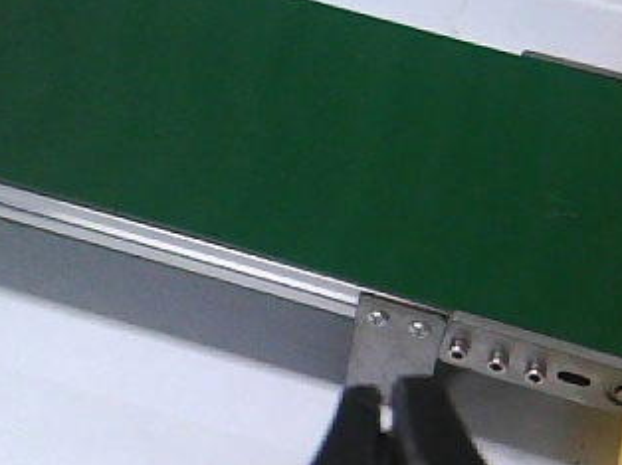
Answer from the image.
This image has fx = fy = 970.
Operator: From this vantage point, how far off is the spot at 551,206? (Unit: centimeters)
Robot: Somewhere near 37.9 centimeters.
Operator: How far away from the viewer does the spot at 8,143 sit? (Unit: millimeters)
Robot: Its depth is about 384 millimeters.
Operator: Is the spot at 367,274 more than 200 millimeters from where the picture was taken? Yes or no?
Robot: yes
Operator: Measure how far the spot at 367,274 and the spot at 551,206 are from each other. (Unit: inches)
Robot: Straight line: 3.3 inches.
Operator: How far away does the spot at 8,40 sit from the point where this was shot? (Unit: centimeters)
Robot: 42.1 centimeters from the camera.
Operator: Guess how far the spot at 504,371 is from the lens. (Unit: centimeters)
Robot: I'd say 34.3 centimeters.
